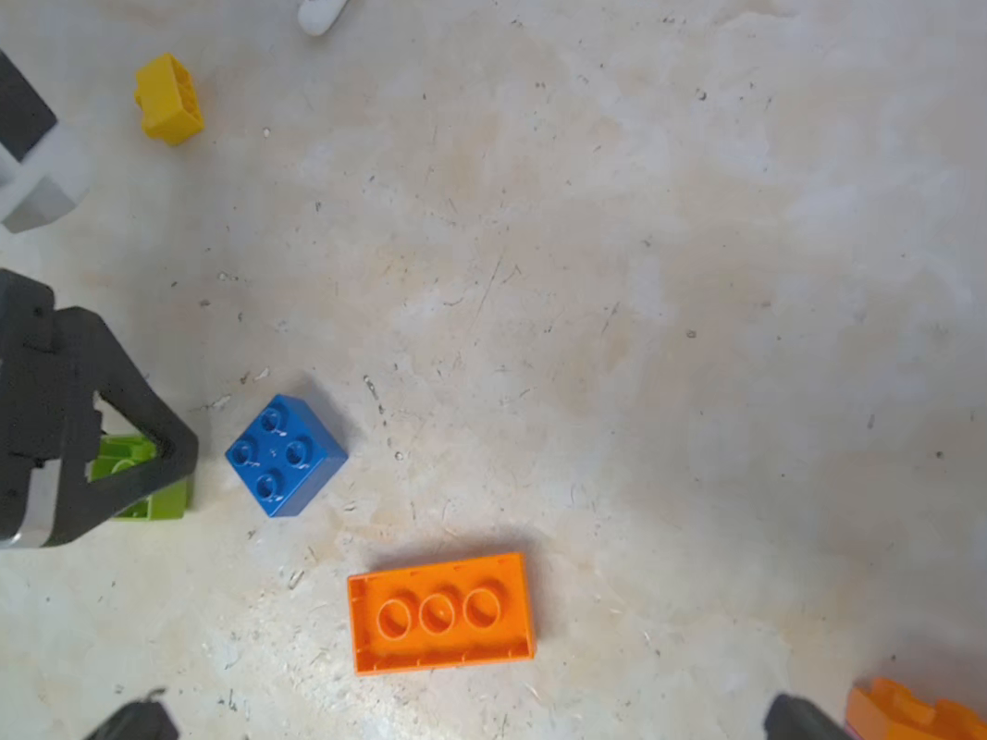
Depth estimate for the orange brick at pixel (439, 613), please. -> Depth: 0.216 m.
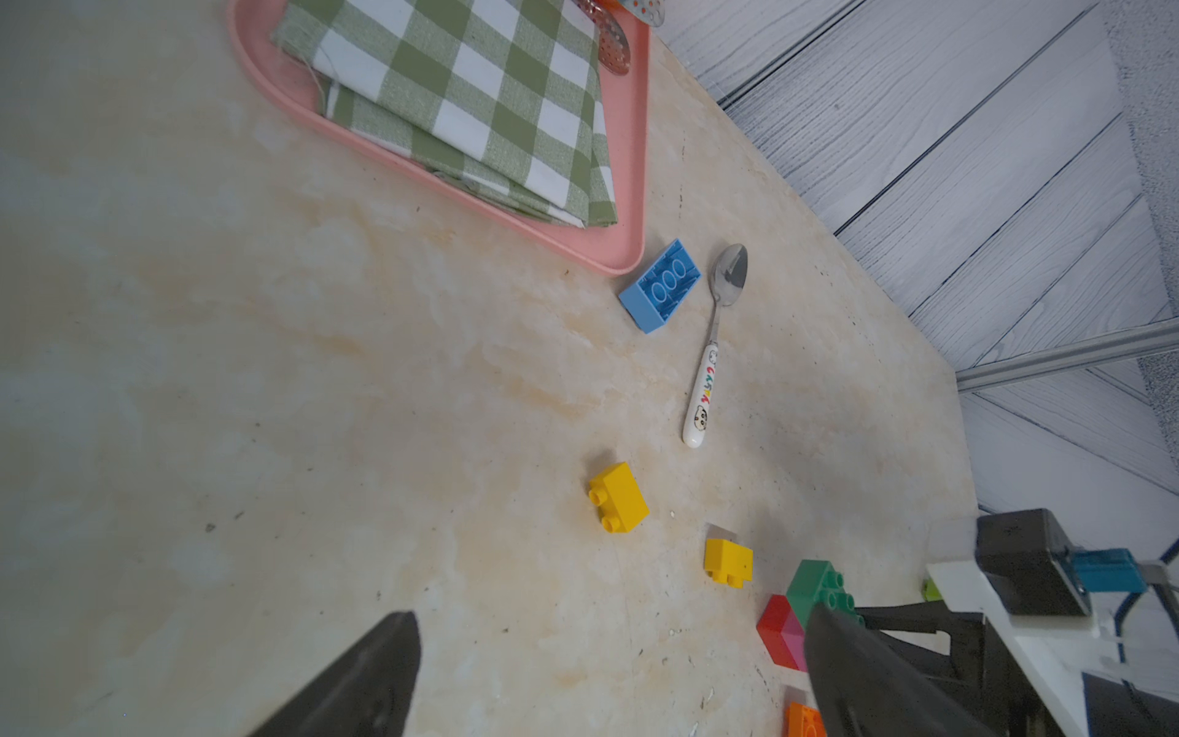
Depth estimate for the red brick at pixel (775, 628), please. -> Depth: 0.285 m.
